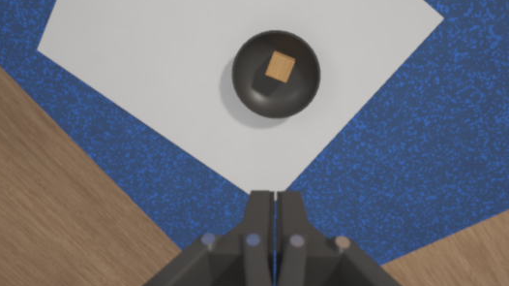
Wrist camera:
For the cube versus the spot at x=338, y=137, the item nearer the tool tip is the cube.
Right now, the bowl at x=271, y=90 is 25.4 centimeters from the gripper tips.
